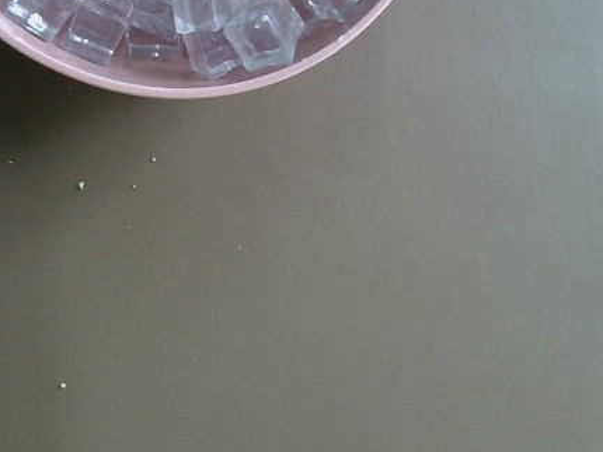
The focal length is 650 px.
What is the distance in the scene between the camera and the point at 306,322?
0.340 metres

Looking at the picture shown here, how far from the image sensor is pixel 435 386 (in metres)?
0.358

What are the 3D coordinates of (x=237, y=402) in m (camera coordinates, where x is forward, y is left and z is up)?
(0.337, 0.033, -0.091)

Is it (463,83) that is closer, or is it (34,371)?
(34,371)

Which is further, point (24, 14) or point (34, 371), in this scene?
point (34, 371)

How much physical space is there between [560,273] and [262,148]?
0.576 ft

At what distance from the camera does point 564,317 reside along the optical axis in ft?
1.209

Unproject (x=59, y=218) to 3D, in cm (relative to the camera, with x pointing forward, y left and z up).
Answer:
(31.0, 11.9, 0.4)

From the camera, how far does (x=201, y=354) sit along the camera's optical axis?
33.1cm

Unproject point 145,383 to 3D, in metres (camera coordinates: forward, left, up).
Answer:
(0.327, 0.079, -0.080)

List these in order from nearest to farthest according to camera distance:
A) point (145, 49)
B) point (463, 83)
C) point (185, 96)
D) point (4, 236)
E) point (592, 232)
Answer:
1. point (185, 96)
2. point (145, 49)
3. point (4, 236)
4. point (463, 83)
5. point (592, 232)

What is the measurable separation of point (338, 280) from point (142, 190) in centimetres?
11.1

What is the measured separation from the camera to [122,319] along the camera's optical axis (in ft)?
1.054

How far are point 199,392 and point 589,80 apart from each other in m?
0.264

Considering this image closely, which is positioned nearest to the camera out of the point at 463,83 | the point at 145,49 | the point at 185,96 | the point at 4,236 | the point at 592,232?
the point at 185,96

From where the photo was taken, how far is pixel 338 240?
0.339 metres

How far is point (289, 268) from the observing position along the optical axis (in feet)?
1.101

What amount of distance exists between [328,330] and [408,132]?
0.111 meters

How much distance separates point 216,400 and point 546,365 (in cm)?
18.0

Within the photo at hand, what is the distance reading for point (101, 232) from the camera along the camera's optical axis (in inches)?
12.39

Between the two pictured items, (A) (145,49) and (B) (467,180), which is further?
(B) (467,180)

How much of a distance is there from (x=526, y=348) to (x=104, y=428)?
0.227 metres

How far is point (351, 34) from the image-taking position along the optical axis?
23.1 centimetres
